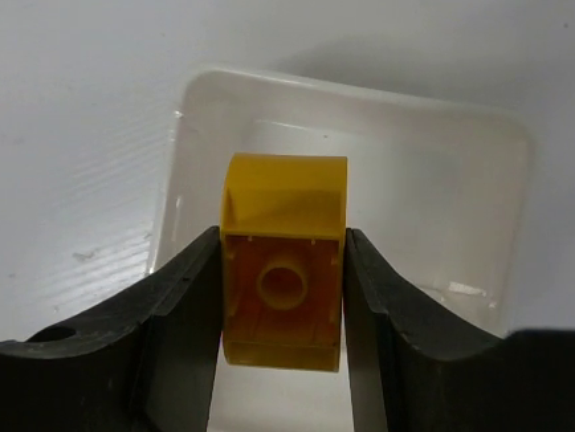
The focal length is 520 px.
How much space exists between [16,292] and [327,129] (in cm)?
21.2

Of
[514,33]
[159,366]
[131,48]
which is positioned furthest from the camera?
[131,48]

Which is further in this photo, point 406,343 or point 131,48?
point 131,48

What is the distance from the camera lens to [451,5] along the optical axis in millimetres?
272

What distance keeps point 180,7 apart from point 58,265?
16.9cm

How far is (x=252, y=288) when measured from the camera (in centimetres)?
13.4

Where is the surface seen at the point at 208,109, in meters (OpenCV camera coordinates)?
(-0.045, -0.061, 0.294)

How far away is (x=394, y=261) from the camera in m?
0.29

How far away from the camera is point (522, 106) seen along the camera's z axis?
10.75 inches

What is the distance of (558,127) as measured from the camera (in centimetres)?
27.2

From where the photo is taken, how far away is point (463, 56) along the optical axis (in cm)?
27.4

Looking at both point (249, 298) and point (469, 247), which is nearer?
point (249, 298)

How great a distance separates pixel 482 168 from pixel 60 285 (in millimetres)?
255

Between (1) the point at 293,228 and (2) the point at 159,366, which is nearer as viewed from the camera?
(2) the point at 159,366

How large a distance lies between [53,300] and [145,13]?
17.8 centimetres

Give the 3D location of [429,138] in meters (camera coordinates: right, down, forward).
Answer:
(0.078, -0.043, 0.280)

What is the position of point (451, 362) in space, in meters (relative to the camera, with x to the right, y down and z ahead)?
(0.014, 0.012, 0.044)

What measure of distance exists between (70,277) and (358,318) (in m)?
0.26

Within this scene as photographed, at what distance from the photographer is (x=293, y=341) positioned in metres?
0.14

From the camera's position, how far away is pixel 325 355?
5.46 inches

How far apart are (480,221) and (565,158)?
5.7cm

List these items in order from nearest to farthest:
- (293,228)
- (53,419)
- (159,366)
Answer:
1. (53,419)
2. (159,366)
3. (293,228)

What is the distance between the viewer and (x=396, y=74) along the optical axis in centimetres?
28.0
